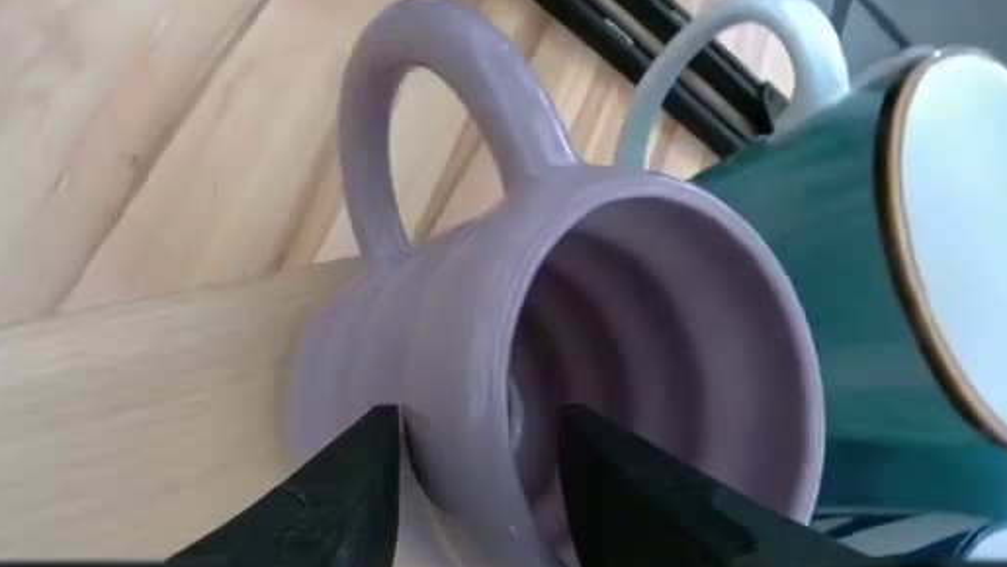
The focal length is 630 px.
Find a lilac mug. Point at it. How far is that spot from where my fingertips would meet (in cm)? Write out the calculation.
Where the fingertips would meet: pixel (487, 426), depth ≈ 10.9 cm
Lilac mug: pixel (587, 335), depth ≈ 15.0 cm
Forward = object depth − fingertip depth = 15.0 − 10.9 = 4.1 cm
Right of the fingertips ≈ 2.8 cm
Down from the fingertips ≈ -1.5 cm
Total distance = √(forward² + right² + down²) = √(4.1² + 2.8² + (-1.5)²) = 5.2 cm
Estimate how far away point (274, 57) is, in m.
0.352
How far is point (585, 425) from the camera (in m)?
0.096
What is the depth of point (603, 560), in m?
0.086
